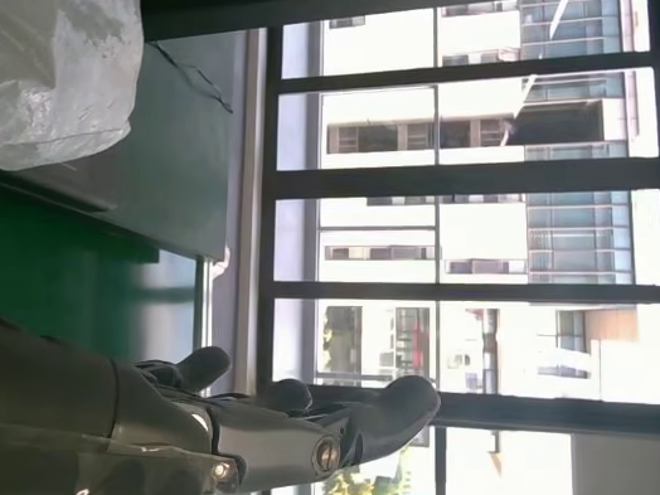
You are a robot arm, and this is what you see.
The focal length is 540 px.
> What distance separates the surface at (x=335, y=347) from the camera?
282.6 cm
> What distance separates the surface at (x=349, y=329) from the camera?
280.9 cm
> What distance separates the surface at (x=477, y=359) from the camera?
257.1 cm
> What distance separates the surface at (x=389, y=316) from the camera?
274.4 cm
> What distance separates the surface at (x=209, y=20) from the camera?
41.3 cm
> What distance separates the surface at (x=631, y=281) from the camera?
238.1 cm
